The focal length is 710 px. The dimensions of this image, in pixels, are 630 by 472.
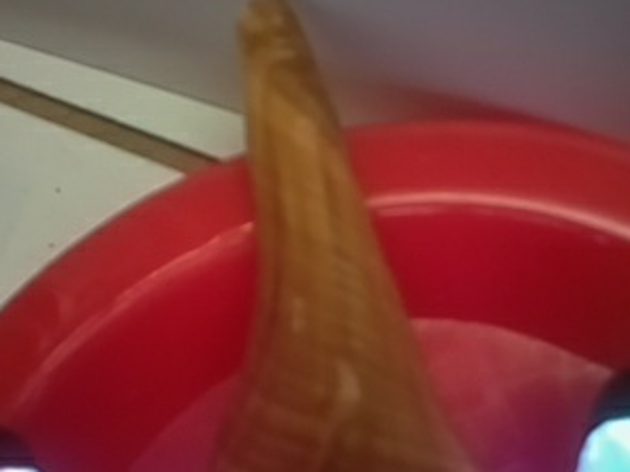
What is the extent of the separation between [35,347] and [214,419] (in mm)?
23

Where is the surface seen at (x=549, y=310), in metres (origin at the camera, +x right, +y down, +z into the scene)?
(0.026, 0.008, 0.077)

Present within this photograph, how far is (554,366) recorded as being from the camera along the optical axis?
7.9cm

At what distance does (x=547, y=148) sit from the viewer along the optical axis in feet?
0.24

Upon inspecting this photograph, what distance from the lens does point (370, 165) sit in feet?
0.24

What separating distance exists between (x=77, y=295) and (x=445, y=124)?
0.138ft

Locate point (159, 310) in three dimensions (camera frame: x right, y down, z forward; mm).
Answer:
(-16, 8, 72)

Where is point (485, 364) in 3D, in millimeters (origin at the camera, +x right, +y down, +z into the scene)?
(19, 15, 80)

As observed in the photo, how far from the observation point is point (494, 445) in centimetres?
7.7

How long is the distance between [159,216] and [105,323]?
0.039 ft

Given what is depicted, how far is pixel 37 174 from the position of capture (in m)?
0.10

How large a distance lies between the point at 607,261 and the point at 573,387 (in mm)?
16

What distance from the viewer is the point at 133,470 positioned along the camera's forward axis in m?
0.08

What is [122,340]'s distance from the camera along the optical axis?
0.236 feet

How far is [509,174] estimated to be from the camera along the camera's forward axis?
0.236 ft

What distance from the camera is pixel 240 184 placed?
0.07m
